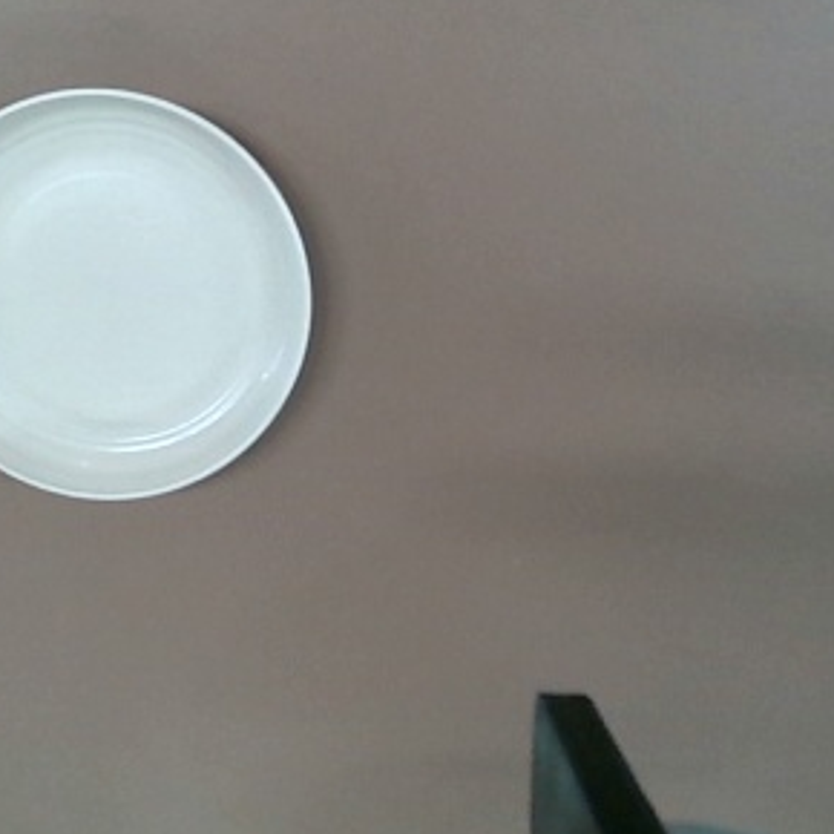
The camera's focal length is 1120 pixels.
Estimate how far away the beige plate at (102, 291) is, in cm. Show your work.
True size ≈ 20.0 cm
Opposite edges: (102, 90), (102, 498)
Size in pixels = 498 − 90 = 408 px
Depth = focal length × true size ÷ size in pixels = 1120 × 20.0 ÷ 408 = 54.9 cm
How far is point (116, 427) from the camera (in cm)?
55.9
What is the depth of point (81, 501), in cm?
57.6
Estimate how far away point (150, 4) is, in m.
0.52
